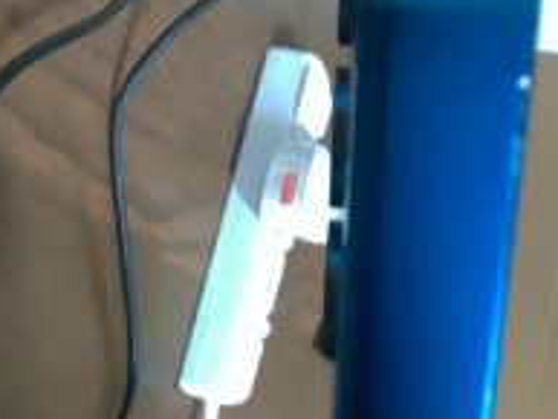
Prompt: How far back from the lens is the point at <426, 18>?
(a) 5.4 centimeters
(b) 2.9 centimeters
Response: a

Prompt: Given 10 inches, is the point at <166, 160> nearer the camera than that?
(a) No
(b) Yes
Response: a

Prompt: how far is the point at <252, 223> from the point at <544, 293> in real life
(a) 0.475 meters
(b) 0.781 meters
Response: a

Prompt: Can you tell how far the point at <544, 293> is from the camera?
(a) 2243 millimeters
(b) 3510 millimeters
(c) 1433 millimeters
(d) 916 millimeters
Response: d

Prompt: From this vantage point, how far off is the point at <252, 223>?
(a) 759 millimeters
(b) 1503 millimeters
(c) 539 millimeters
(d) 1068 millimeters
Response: c

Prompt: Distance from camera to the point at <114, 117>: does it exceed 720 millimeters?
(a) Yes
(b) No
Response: b

